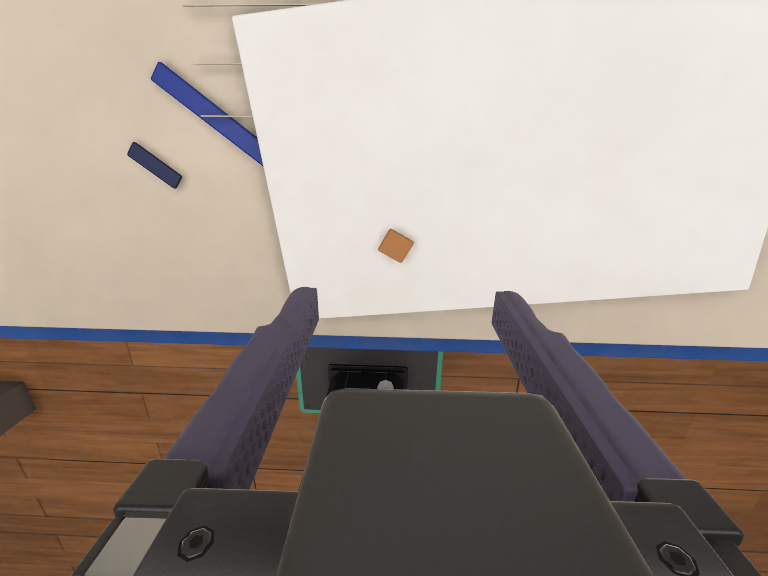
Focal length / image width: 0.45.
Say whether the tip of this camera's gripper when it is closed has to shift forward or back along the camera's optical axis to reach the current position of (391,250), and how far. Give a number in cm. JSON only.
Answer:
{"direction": "forward", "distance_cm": 13.7}

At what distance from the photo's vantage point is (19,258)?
0.343 m

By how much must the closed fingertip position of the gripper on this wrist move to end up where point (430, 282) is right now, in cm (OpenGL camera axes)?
(3.1, 1.3, -15.2)

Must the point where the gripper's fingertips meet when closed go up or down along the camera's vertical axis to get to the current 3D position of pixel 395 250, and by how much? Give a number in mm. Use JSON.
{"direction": "up", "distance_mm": 40}

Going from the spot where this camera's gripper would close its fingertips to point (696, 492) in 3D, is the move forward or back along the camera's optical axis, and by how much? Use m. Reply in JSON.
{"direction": "back", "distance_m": 0.099}

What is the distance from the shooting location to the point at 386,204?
296 millimetres

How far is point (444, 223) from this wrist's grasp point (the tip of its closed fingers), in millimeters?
151

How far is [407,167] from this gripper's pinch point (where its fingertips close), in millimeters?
156

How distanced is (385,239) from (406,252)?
21 mm

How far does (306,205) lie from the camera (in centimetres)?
29.9

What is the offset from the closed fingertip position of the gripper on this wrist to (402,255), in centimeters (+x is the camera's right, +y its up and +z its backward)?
(0.6, 3.6, -13.9)

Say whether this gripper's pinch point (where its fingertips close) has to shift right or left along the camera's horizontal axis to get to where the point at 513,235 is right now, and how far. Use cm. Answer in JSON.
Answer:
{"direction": "right", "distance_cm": 9.8}

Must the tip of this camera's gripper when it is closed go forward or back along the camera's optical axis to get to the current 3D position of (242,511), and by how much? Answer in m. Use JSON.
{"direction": "back", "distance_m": 0.112}

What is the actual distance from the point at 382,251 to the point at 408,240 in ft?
0.078

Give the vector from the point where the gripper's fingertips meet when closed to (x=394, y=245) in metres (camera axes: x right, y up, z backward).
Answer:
(-0.001, 0.044, -0.136)

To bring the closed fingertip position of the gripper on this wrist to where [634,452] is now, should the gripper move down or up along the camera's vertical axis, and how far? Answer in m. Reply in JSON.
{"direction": "down", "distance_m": 0.028}

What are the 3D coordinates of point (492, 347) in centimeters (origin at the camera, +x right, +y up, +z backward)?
(12.1, -6.6, -40.2)

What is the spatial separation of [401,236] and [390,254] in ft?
0.059

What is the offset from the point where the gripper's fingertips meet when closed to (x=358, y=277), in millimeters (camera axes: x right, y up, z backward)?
(-33, 17, -153)

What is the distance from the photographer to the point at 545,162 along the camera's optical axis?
0.278m
